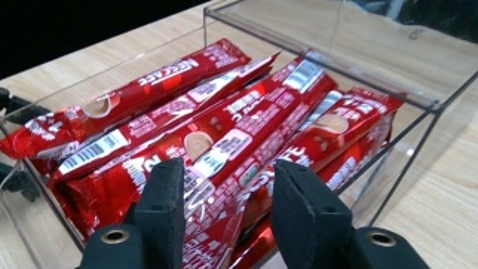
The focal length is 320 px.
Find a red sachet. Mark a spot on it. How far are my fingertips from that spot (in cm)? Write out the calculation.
Where the fingertips would meet: at (228, 194), depth ≈ 11.2 cm
Red sachet: at (51, 135), depth ≈ 14.8 cm
Forward = object depth - fingertip depth = 14.8 - 11.2 = 3.6 cm
Right of the fingertips ≈ -7.8 cm
Down from the fingertips ≈ -2.4 cm
Total distance = sqrt(forward^2 + right^2 + down^2) = sqrt(3.6^2 + (-7.8)^2 + (-2.4)^2) = 8.9 cm
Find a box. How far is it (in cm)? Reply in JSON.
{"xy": [398, 66], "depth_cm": 31.4}
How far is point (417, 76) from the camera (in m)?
0.305
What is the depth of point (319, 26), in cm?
31.5
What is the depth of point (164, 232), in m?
0.070
